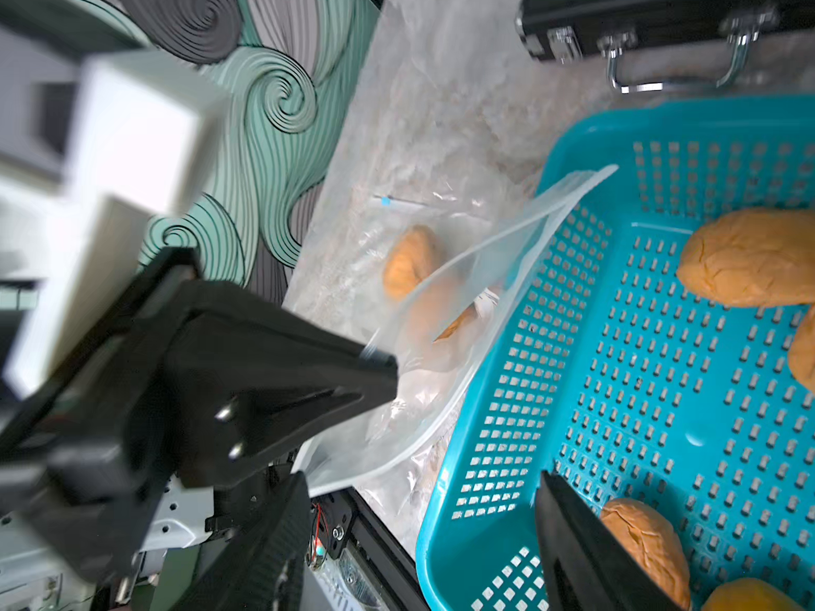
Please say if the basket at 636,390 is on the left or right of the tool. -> Looks like right.
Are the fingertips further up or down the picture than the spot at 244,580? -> The fingertips are further up in the picture.
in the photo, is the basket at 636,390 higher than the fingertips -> Yes.
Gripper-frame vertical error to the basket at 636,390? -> It's 0.107 m down in the gripper's frame.
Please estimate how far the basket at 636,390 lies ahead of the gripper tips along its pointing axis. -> Around 0.166 m forward.
